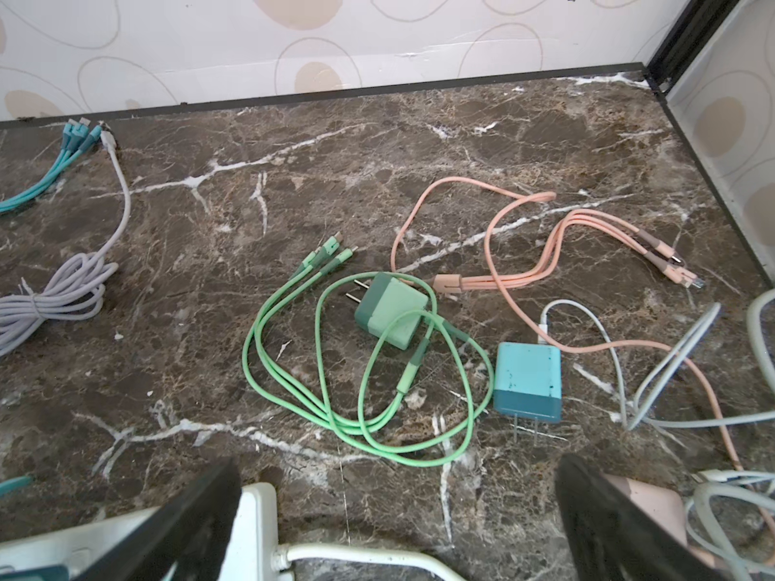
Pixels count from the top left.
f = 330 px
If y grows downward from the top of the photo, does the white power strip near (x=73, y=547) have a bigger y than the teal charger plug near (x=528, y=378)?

yes

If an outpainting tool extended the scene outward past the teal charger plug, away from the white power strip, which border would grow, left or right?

right

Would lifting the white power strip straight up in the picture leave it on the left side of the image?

yes

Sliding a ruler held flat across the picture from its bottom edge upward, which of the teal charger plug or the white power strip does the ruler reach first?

the white power strip

